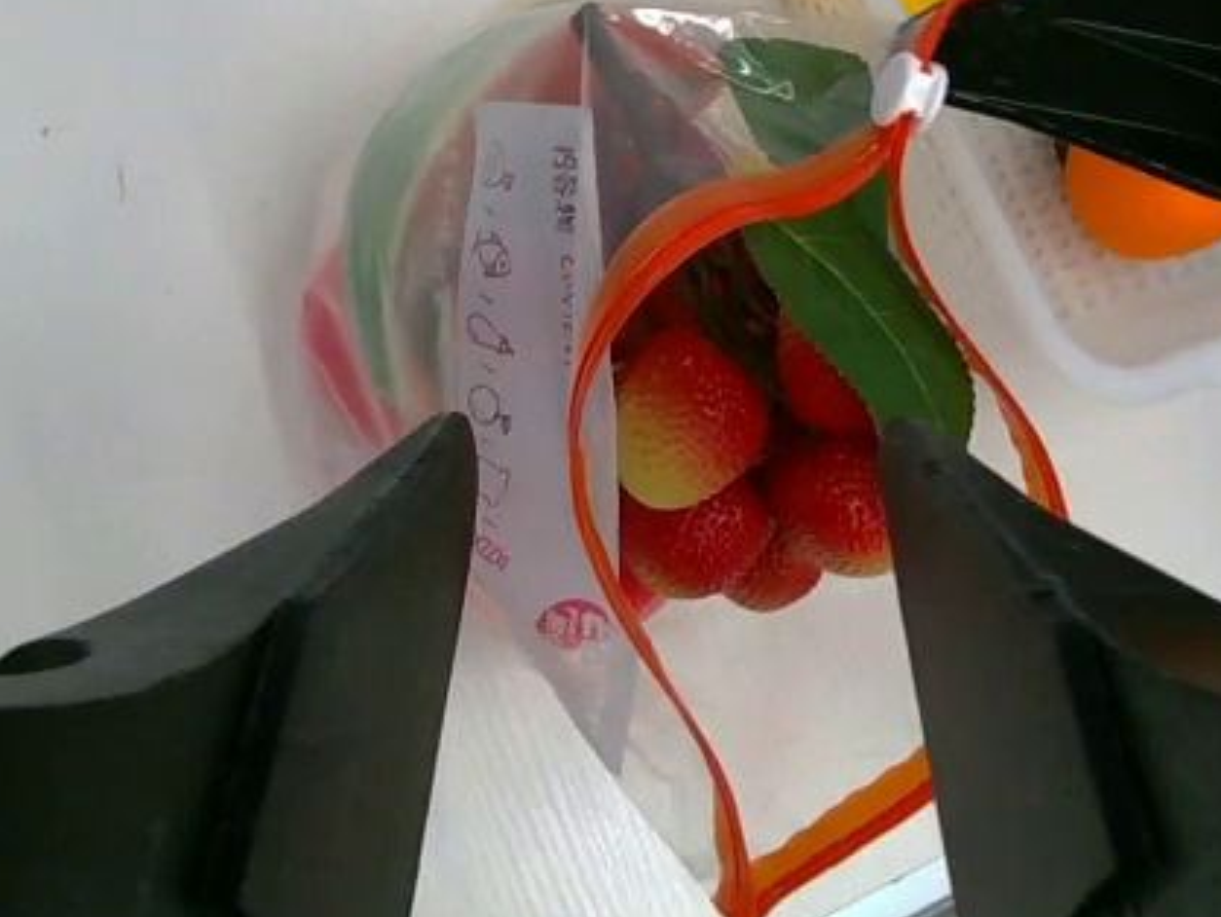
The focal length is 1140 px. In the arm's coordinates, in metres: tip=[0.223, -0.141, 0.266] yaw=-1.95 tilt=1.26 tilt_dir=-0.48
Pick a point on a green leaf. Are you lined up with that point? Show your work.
Green leaf: pixel (851, 296)
Going straight down, the gripper lands at: (562, 549)
Offset right in the picture: about 0.053 m
Offset up in the picture: about 0.051 m
Picture right, in the arm's axes = (cos(yaw), sin(yaw)) = (cos(-1.95), sin(-1.95)) = (-0.370, -0.929)
Picture up, in the arm's axes = (-sin(yaw), cos(yaw)) = (0.929, -0.370)
Move = offset right * picture right + offset up * picture up = 0.053 * (-0.370, -0.929) + 0.051 * (0.929, -0.370) = (0.028, -0.068) m
Target = tip + move = (0.223, -0.141) + (0.028, -0.068) = (0.251, -0.209) m
Distance to move = sqrt(0.028^2 + (-0.068)^2) = 0.074 m
Lined up (within 0.02 m)? 0.074 >= 0.02, so no
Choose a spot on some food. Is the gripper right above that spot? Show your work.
Food: pixel (1149, 220)
Going straight down, the gripper lands at: (562, 549)
Offset right in the picture: about 0.263 m
Offset up in the picture: about 0.173 m
Picture right, in the arm's axes = (cos(yaw), sin(yaw)) = (cos(-1.95), sin(-1.95)) = (-0.370, -0.929)
Picture up, in the arm's axes = (-sin(yaw), cos(yaw)) = (0.929, -0.370)
Move = offset right * picture right + offset up * picture up = 0.263 * (-0.370, -0.929) + 0.173 * (0.929, -0.370) = (0.063, -0.308) m
Target = tip + move = (0.223, -0.141) + (0.063, -0.308) = (0.286, -0.449) m
Distance to move = sqrt(0.063^2 + (-0.308)^2) = 0.314 m
Lined up (within 0.02 m)? 0.314 >= 0.02, so no
